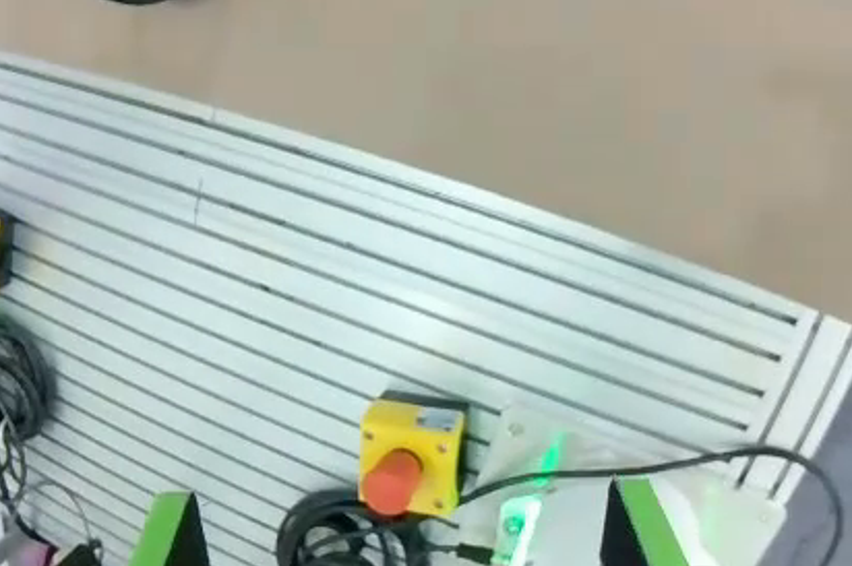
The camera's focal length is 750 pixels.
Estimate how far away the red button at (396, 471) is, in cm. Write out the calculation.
Actual size ≈ 5.1 cm
Opposite edges: (376, 511), (407, 450)
Size in the image = sqrt((407 - 376)^2 + (511 - 450)^2) = 68 px
Distance from the camera = focal length * actual size / size in the image = 750 * 5.1 / 68 = 56.2 cm
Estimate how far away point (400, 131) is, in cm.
39.7
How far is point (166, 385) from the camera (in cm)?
69.1
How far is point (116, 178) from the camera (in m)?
0.636
